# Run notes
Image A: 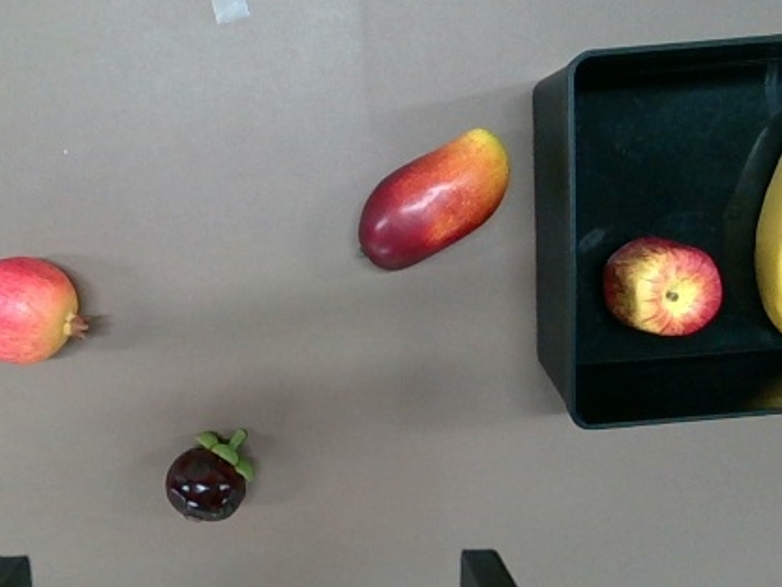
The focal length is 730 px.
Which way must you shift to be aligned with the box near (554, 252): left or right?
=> Right, that's it.
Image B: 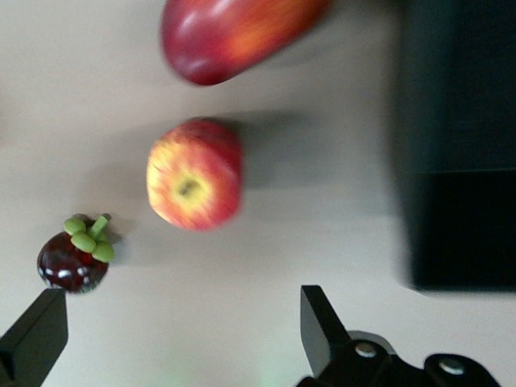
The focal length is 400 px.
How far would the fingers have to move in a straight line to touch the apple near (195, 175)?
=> 9.9 cm in a straight line.
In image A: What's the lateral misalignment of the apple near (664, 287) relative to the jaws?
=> It's 26.0 cm right.
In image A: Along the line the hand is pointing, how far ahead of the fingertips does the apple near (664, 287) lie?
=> Approximately 33.3 cm.
